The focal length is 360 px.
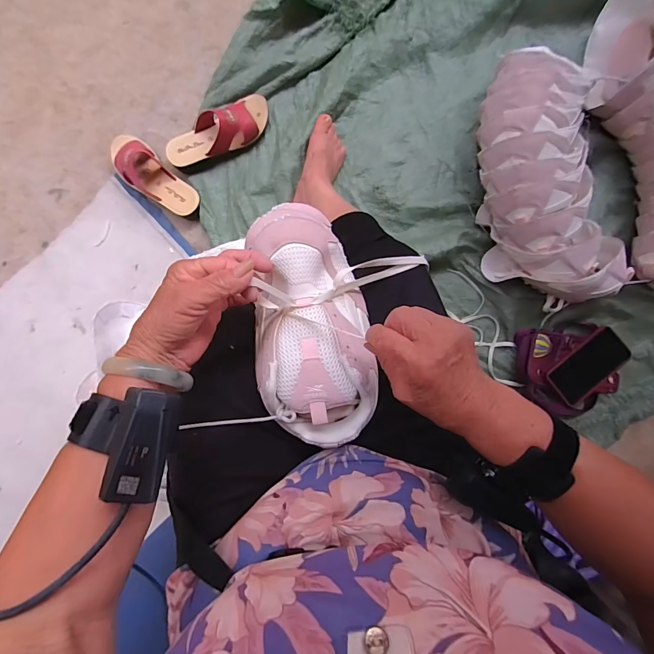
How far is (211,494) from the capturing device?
34.7cm

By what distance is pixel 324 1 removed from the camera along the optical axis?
73.1 centimetres

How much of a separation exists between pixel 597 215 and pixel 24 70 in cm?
122.3

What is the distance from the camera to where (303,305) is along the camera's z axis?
0.366m

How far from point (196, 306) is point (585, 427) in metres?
0.801

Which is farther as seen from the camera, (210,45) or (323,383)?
(210,45)

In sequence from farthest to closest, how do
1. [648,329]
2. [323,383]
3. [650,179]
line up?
[648,329], [650,179], [323,383]

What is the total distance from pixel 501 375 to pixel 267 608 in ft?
2.191

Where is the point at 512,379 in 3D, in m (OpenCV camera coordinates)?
(0.372, 0.105, 0.731)

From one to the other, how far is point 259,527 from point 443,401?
19.2 centimetres

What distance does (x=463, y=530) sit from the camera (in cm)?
30.5

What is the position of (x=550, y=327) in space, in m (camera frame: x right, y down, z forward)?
(0.458, 0.001, 0.746)

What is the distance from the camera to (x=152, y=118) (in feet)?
2.620

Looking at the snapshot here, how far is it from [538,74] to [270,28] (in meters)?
0.519

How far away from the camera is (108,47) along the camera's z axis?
2.633 feet

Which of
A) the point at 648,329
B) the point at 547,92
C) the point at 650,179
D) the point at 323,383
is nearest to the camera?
the point at 323,383

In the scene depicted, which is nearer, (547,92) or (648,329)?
(547,92)

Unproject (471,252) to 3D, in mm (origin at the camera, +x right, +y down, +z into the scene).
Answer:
(295, -152, 741)

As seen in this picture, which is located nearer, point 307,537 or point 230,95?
point 307,537

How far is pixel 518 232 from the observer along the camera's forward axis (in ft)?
2.142

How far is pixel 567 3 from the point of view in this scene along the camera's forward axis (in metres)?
0.722

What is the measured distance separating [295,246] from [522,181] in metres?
0.475

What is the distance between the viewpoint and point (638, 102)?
650mm
